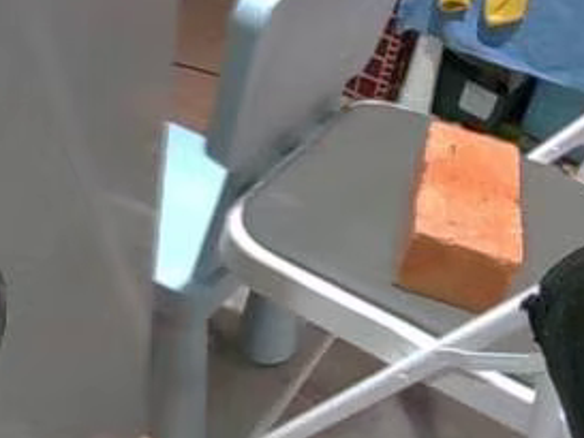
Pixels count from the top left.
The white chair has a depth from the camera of 85.2 cm.
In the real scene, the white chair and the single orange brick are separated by 11.0 cm, point to point.
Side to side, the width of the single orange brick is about 10.3 cm.
